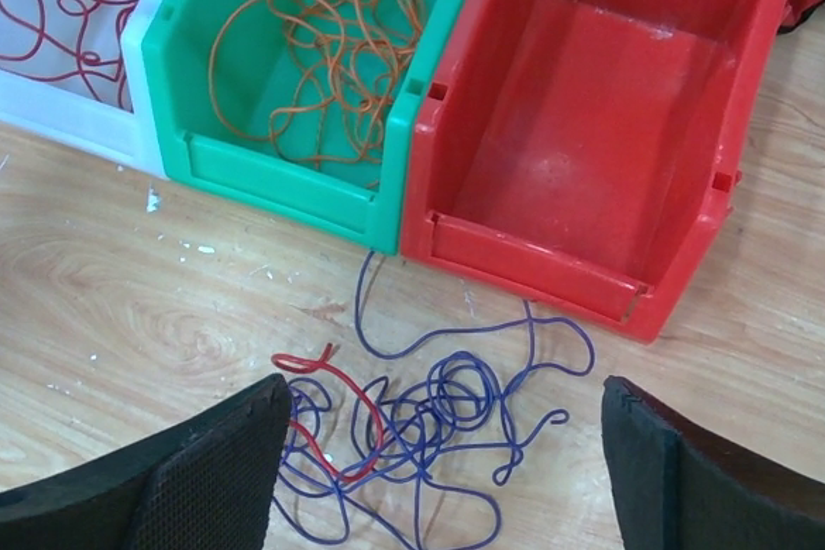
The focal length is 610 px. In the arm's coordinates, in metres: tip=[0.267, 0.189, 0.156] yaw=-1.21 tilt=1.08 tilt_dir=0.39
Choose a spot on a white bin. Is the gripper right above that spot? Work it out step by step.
White bin: pixel (9, 26)
Spot straight below the gripper: (478, 416)
Offset right in the image ~ -0.232 m
Offset up in the image ~ 0.190 m
Image right, in the arm's axes = (cos(yaw), sin(yaw)) = (cos(-1.21), sin(-1.21)) = (0.353, -0.936)
Image up, in the arm's axes = (-sin(yaw), cos(yaw)) = (0.936, 0.353)
Move = offset right * image right + offset up * image up = -0.232 * (0.353, -0.936) + 0.190 * (0.936, 0.353) = (0.096, 0.284) m
Goal = tip + move = (0.267, 0.189) + (0.096, 0.284) = (0.363, 0.473) m
Length of the move = sqrt(0.096**2 + 0.284**2) = 0.300 m
Lined up (within 0.02 m)? 0.300 >= 0.02, so no
